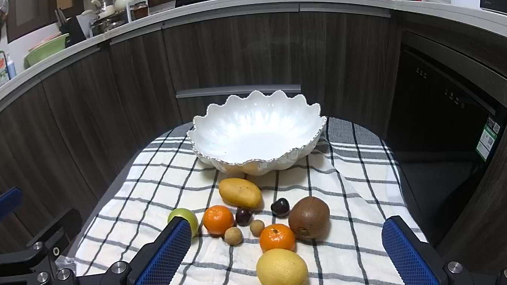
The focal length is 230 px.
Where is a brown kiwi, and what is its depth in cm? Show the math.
Pixel: (308, 216)
Endpoints: (308, 196), (308, 238)
Span in the image = 238 − 196 = 42 px
True span ≈ 5.8 cm
Depth = focal length × true span ÷ span in the image = 230 × 5.8 ÷ 42 = 31.8 cm
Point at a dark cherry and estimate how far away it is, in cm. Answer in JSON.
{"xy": [279, 207], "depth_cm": 34.3}
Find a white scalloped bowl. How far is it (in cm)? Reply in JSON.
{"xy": [256, 135], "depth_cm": 53.3}
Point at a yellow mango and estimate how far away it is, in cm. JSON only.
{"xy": [238, 192], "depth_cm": 35.4}
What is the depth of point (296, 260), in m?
0.239
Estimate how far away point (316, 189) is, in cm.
39.0
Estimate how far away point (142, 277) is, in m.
0.060
